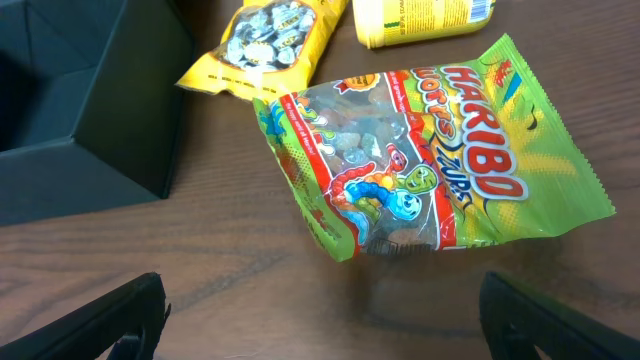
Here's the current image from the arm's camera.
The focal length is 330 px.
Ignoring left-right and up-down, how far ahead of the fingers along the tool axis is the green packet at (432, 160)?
The green packet at (432, 160): 9.2 centimetres.

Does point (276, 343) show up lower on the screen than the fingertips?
Yes.

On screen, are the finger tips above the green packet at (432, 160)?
No.

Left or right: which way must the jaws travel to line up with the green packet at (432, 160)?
Right for the green packet at (432, 160).

